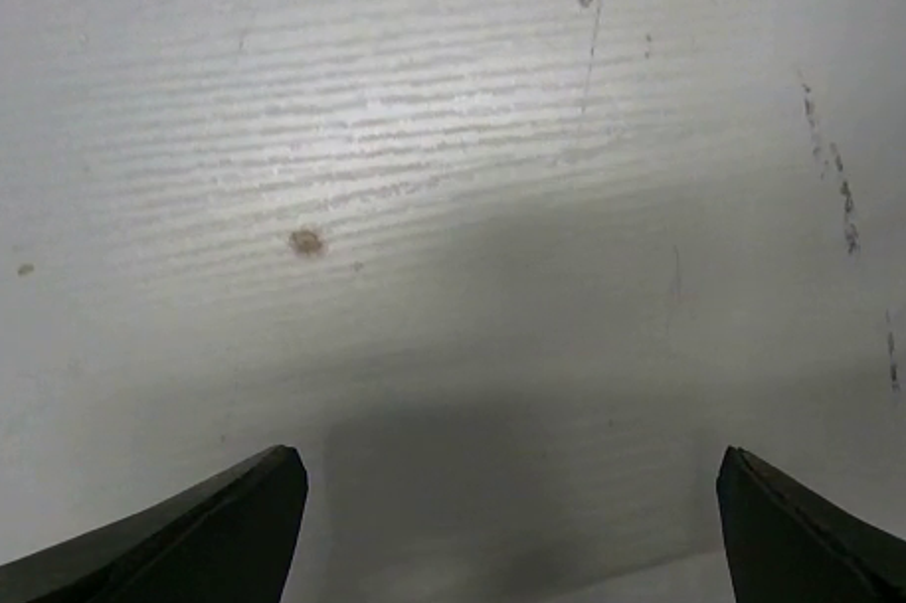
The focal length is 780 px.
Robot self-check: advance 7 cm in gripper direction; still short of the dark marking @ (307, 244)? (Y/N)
N.
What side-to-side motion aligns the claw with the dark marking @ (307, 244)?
Maybe 41 mm left.
